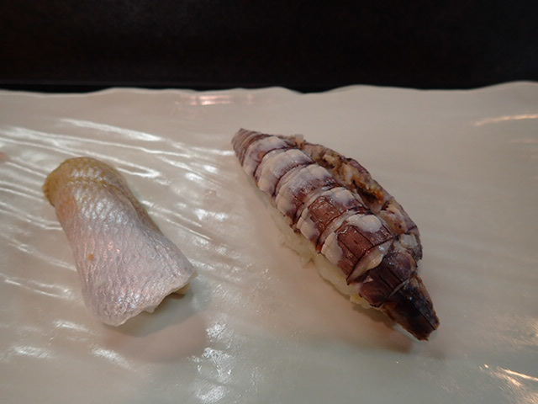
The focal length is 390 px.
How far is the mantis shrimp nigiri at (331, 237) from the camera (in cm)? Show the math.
Edges: (239, 129), (438, 328)
True size ≈ 10.0 cm
Apparent size = √((438 − 239)² + (328 − 129)²) = 281 px
Distance from the camera = focal length × true size / apparent size = 390 × 10.0 / 281 = 13.9 cm
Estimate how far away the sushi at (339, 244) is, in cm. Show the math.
Edges: (241, 128), (438, 326)
True size ≈ 10.0 cm
Apparent size = √((438 − 241)² + (326 − 128)²) = 279 px
Distance from the camera = focal length × true size / apparent size = 390 × 10.0 / 279 = 14.0 cm
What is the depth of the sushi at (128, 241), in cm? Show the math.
Edges: (51, 172), (157, 306)
True size ≈ 5.7 cm
Apparent size = √((157 − 51)² + (306 − 172)²) = 171 px
Distance from the camera = focal length × true size / apparent size = 390 × 5.7 / 171 = 13.0 cm
